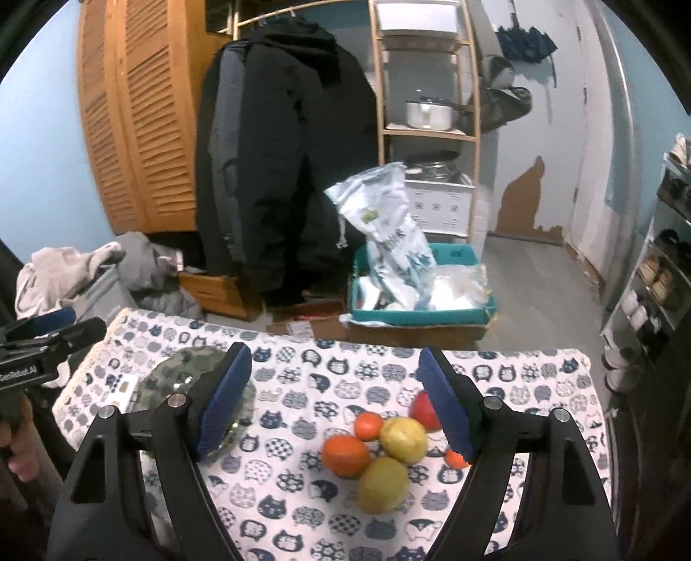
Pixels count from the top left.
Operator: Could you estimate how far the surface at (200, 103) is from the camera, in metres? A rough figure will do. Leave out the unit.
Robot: 0.57
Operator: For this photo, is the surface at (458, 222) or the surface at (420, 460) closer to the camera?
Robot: surface at (420, 460)
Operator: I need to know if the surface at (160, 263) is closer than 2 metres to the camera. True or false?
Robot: True.
